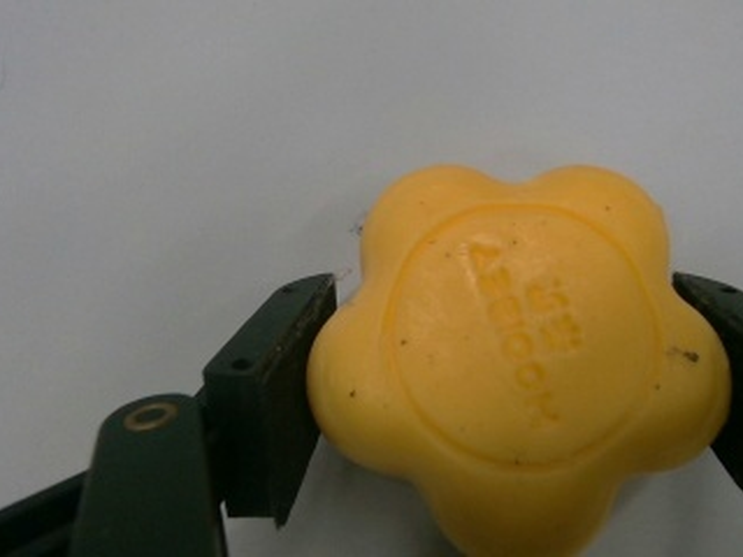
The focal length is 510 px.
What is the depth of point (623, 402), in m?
0.062
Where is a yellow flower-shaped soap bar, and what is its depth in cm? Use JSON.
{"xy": [518, 370], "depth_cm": 6.1}
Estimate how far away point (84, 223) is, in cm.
11.5
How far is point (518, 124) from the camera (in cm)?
12.2
